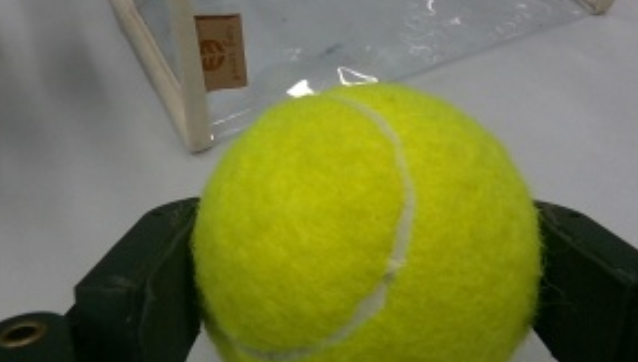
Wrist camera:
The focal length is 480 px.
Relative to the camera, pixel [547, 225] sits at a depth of 8.6 cm.
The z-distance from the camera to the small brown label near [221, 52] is 19.2 cm.
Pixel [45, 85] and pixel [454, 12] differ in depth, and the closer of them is pixel [45, 85].
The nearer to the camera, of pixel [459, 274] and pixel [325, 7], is pixel [459, 274].
